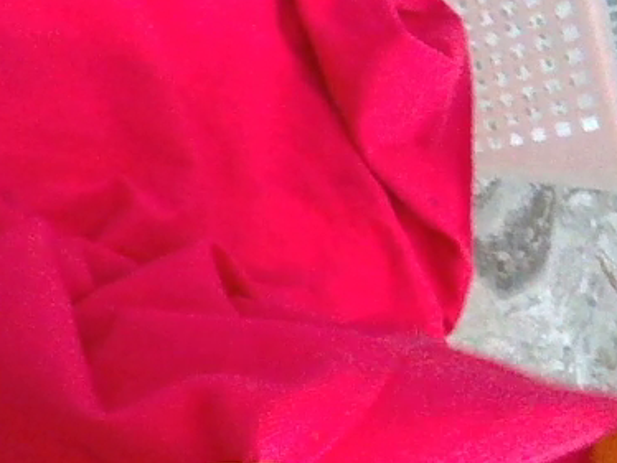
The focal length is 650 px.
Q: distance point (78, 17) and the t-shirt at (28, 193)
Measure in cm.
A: 6.7 cm.
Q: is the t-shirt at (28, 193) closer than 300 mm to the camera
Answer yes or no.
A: Yes.
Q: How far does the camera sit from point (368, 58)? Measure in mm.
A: 280 mm.
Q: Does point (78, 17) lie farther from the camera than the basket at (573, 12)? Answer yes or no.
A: No.
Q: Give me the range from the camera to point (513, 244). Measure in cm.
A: 43.5 cm.
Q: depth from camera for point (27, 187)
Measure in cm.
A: 20.5 cm.
